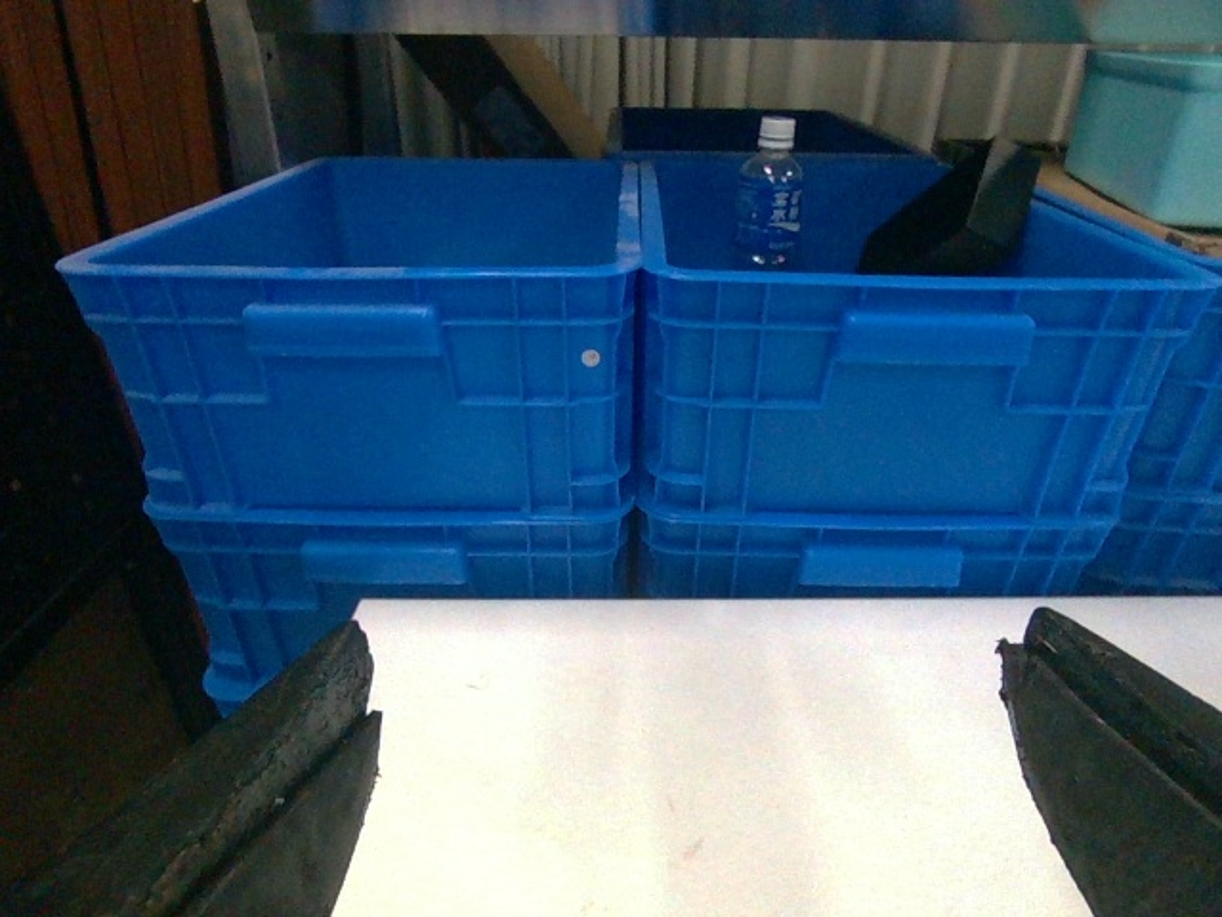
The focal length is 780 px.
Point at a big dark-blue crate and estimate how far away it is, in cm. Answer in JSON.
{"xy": [697, 554], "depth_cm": 50.2}
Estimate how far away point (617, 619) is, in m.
0.481
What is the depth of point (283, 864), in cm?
7.9
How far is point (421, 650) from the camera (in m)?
0.455
